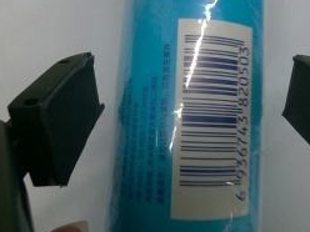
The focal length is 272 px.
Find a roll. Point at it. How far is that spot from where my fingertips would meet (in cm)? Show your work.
Where the fingertips would meet: pixel (189, 84), depth ≈ 10.8 cm
Roll: pixel (194, 71), depth ≈ 8.0 cm
Ahead = object depth − fingertip depth = 8.0 − 10.8 = -2.8 cm
Right of the fingertips ≈ 0.0 cm
Down from the fingertips ≈ -0.3 cm
Total distance = √(ahead² + right² + down²) = √((-2.8)² + 0.0² + (-0.3)²) = 2.8 cm
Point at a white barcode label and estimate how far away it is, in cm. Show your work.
Location: (214, 115)
Opposite edges: (209, 220), (213, 21)
Apparent size = √((213 − 209)² + (220 − 21)²) = 199 px
True size ≈ 5.8 cm
Distance = focal length × true size / apparent size = 272 × 5.8 / 199 = 7.9 cm
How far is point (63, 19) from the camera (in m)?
0.14
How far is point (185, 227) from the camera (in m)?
0.08
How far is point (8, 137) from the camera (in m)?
0.07
